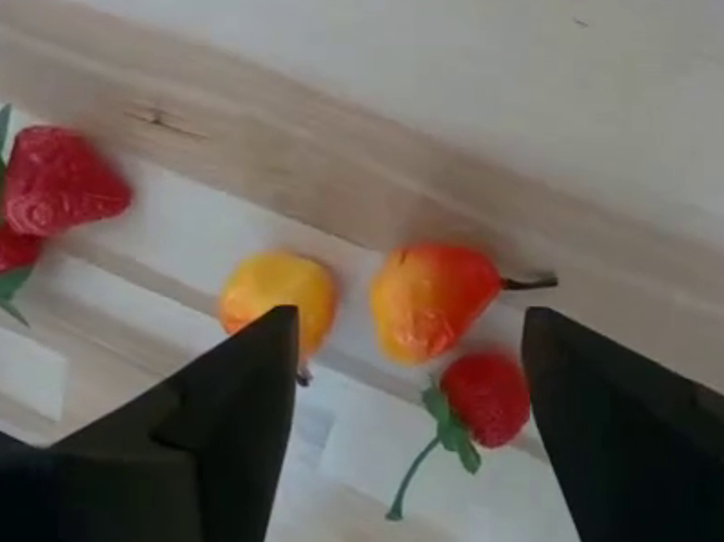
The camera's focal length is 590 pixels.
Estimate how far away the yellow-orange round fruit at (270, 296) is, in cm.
16.5
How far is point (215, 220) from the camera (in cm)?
18.0
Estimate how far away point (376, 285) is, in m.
0.153
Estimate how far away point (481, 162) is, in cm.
15.2
